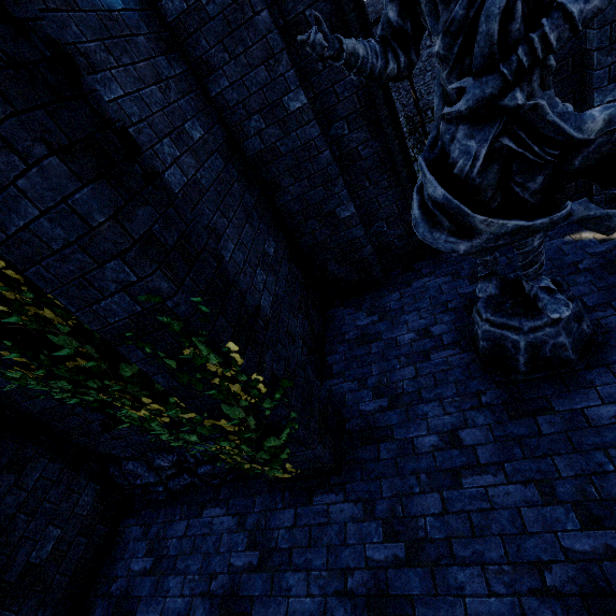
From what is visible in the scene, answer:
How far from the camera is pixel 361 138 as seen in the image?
4548mm

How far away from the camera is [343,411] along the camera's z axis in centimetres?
422

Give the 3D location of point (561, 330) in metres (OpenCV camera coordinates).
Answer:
(2.31, 0.21, 3.15)

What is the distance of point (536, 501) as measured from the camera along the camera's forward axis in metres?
2.71

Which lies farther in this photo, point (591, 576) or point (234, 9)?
point (234, 9)

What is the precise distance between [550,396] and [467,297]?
1.70 metres

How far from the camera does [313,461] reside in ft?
11.4

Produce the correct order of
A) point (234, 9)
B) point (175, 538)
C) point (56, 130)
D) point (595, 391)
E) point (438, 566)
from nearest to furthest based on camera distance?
point (56, 130) → point (438, 566) → point (595, 391) → point (234, 9) → point (175, 538)

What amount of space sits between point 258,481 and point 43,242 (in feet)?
11.0

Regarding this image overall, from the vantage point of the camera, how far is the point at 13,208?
186cm

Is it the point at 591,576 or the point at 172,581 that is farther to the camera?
the point at 172,581

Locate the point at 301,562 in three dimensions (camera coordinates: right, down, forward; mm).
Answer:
(-63, 2419, 3177)

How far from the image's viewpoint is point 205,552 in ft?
12.2

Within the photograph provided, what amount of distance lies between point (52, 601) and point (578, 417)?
571 centimetres

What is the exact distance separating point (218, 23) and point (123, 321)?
3.36 meters

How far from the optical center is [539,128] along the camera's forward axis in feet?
6.95

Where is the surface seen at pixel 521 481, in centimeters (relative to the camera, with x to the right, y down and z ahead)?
(179, 146, 286)

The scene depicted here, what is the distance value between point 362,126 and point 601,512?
14.8 ft

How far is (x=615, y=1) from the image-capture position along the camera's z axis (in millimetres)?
3384

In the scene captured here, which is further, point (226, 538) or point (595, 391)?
point (226, 538)

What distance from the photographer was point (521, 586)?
240 centimetres

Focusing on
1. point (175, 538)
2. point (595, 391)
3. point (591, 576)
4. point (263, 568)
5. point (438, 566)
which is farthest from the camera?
point (175, 538)

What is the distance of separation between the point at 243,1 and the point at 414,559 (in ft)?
17.9
